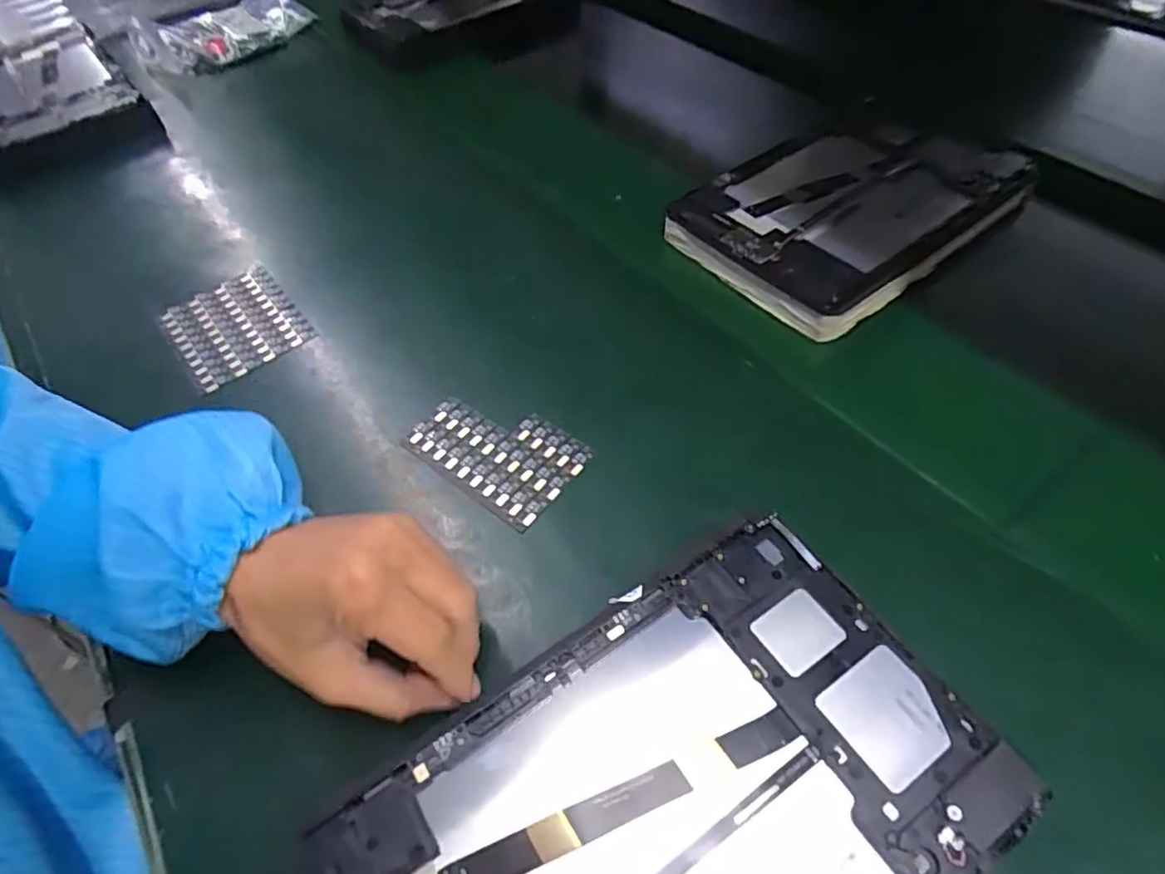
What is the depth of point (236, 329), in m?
0.456
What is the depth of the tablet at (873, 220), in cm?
48.5
